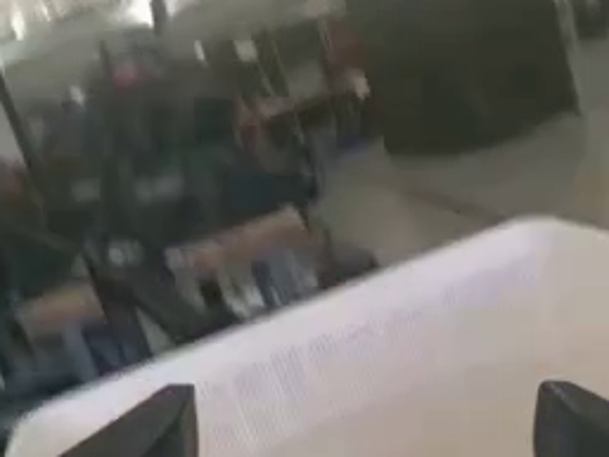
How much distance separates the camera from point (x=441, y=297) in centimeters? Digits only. 54.0
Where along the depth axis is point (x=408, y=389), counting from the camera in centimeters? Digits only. 54.1
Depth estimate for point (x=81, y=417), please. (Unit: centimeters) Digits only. 48.0
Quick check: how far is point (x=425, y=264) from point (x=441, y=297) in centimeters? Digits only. 2.7
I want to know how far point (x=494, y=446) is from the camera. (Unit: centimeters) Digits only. 55.1
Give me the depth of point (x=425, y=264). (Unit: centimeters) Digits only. 53.6
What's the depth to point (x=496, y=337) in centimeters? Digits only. 54.9
